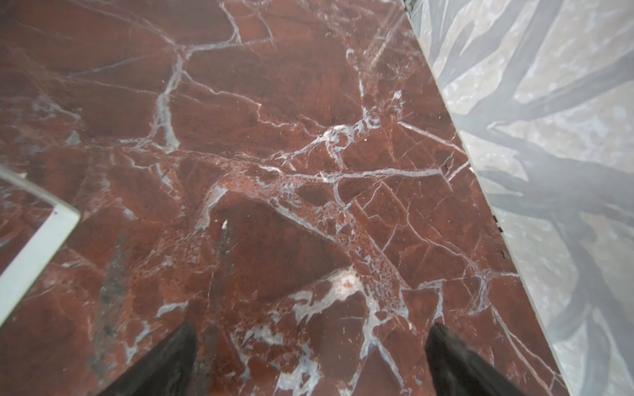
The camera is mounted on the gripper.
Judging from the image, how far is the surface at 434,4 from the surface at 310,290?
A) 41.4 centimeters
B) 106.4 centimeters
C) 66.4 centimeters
A)
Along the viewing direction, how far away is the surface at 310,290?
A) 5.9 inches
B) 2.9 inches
A)
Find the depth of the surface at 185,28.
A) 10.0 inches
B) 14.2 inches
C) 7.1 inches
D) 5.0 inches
C)
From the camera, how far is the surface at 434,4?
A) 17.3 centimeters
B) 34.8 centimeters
B)
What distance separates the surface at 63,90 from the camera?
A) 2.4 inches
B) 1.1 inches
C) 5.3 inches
C)
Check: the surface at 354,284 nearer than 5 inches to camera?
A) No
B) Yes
A)
